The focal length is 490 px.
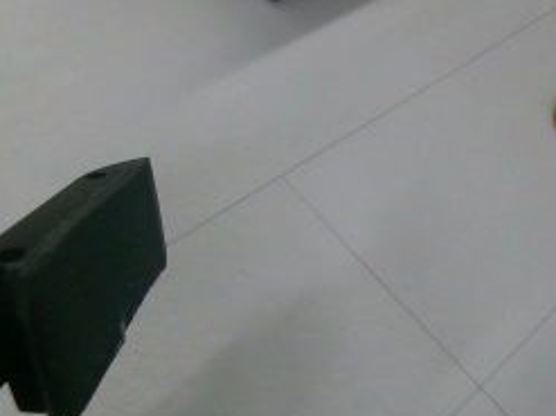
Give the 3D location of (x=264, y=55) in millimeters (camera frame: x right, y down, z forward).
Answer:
(-5, -63, 205)

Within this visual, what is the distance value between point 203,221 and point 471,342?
3.61 inches

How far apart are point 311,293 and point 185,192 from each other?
55 millimetres

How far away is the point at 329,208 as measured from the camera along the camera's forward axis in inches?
6.48

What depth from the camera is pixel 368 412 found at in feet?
0.423

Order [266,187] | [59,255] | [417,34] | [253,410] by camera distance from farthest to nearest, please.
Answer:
[417,34]
[266,187]
[253,410]
[59,255]

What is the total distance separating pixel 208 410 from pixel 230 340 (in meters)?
0.020

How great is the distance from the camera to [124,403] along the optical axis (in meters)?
0.132

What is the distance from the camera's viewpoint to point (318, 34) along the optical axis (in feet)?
0.696

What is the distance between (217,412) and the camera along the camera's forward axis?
13.0 cm

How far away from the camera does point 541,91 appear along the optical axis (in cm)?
19.5

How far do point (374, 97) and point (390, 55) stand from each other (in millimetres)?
27

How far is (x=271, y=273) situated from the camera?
152 millimetres

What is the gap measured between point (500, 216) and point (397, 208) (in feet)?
0.120

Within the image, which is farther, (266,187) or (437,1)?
(437,1)

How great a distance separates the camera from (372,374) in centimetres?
13.5

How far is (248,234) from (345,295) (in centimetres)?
3.7

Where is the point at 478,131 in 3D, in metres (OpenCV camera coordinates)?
(0.078, -0.030, 0.183)

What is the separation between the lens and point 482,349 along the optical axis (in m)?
0.138

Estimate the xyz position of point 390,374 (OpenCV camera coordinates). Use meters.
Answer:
(0.032, 0.047, 0.134)

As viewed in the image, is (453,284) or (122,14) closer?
(453,284)

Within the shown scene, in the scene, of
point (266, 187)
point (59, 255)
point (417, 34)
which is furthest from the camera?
point (417, 34)

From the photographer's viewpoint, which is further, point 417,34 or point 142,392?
point 417,34
